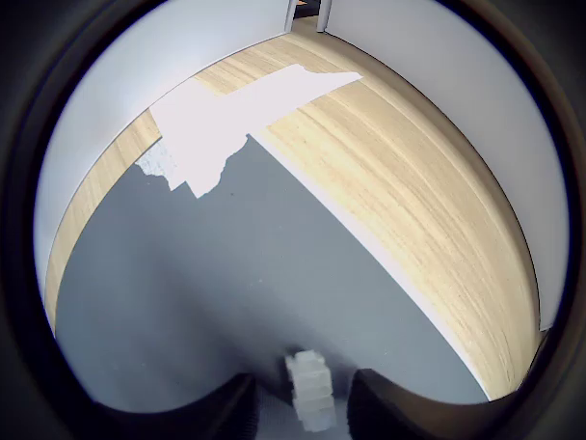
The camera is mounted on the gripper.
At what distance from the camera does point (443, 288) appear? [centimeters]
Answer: It's 9.5 centimeters away.
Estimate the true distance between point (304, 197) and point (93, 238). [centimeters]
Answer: Somewhere around 10.4 centimeters.
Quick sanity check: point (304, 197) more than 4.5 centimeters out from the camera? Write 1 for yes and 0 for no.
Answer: 1
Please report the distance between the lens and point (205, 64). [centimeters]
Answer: Point (205, 64) sits about 12.1 centimeters away.
